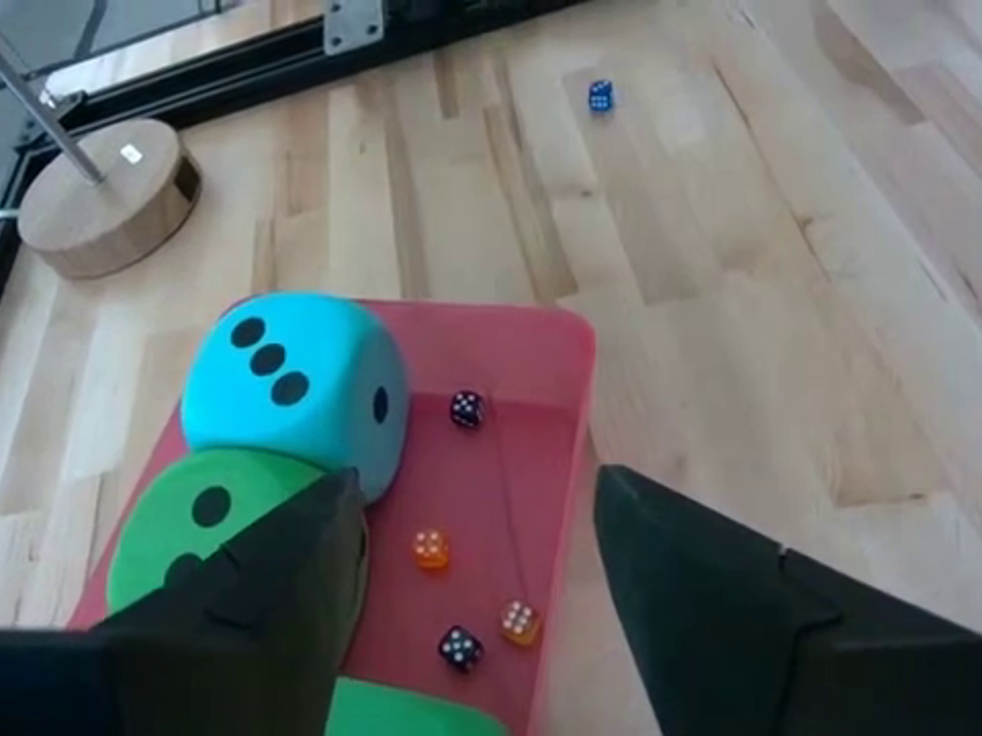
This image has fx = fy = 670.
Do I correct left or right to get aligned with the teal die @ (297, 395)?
My answer: left.
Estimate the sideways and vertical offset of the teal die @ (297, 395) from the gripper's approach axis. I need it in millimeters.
Move 61 millimetres left and 46 millimetres down.
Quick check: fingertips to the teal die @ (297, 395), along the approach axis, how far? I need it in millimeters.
156 millimetres ahead.
